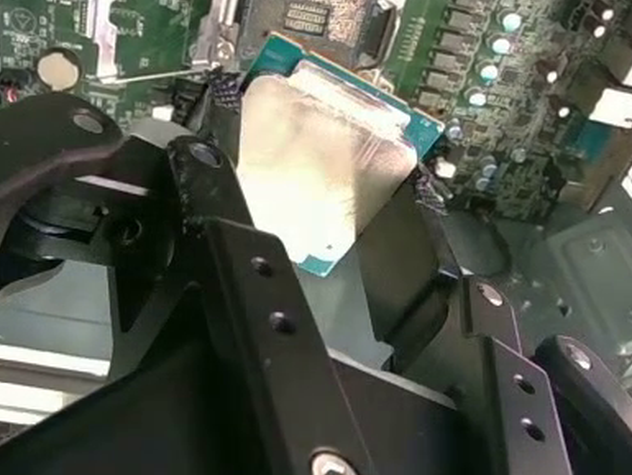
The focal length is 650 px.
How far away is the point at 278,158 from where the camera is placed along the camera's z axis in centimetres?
14.5

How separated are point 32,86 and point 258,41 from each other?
0.118 meters

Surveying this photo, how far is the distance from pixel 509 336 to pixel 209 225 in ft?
0.181

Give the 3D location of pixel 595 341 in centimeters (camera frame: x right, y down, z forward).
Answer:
(11.6, 4.3, 28.1)

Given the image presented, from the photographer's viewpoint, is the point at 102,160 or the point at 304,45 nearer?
the point at 102,160

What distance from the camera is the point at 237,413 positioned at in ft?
0.230

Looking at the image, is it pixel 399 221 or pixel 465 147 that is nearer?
pixel 399 221

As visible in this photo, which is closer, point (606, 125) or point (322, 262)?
point (322, 262)

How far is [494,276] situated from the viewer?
336 millimetres

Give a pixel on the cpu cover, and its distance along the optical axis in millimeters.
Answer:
(151,12), 295 millimeters

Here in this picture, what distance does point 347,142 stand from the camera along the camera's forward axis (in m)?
0.143

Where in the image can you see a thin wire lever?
(158, 74)

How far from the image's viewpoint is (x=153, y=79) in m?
0.316

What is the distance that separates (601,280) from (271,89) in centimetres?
21.5

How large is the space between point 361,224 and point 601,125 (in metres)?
0.225

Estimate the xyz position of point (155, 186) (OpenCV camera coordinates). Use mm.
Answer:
(-27, -9, 107)

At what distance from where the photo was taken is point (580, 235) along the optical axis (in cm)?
31.8

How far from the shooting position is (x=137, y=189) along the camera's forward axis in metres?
0.103

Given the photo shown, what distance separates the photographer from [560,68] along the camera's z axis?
31.9 cm
